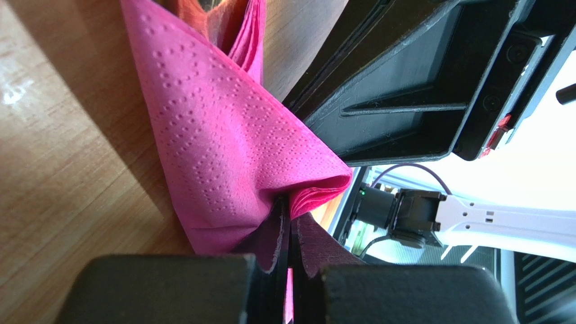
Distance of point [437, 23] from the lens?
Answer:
95mm
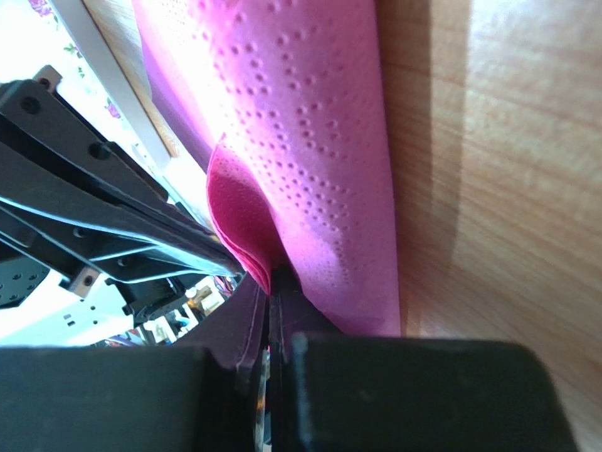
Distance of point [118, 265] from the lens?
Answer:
211mm
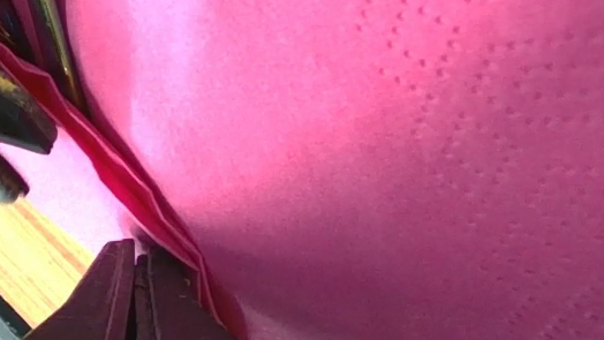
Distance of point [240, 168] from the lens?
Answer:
106mm
